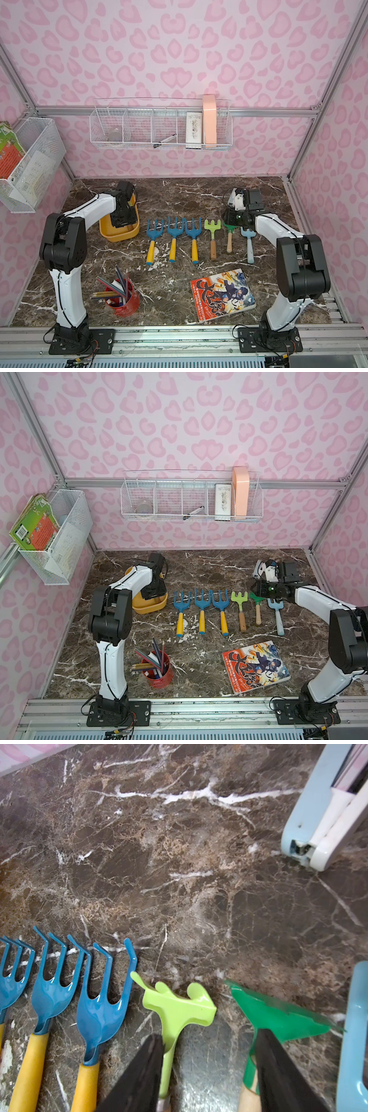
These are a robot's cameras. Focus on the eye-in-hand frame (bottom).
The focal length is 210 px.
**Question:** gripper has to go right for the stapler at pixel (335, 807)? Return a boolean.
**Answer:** true

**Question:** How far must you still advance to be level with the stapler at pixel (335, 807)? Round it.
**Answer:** About 9 cm.

